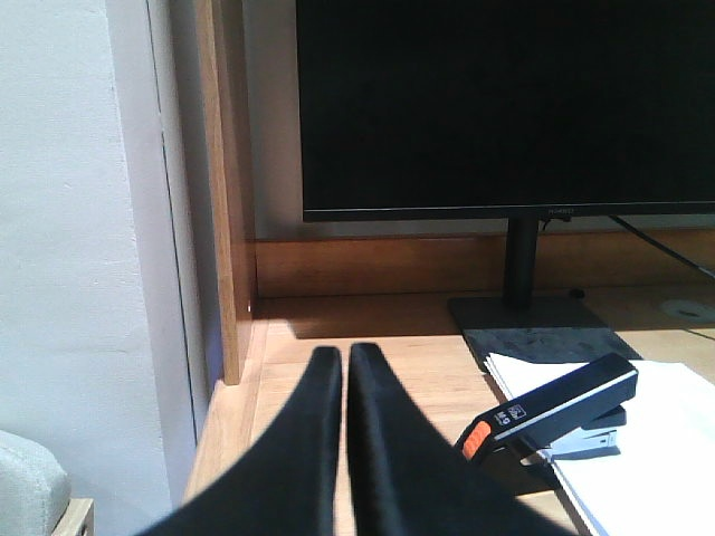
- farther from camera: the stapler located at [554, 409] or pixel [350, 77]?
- pixel [350, 77]
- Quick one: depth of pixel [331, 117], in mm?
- around 556 mm
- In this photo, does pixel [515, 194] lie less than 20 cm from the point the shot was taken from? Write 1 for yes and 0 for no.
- 0
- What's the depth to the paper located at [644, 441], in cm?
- around 43 cm
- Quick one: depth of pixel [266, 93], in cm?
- around 71 cm
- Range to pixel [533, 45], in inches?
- around 21 in
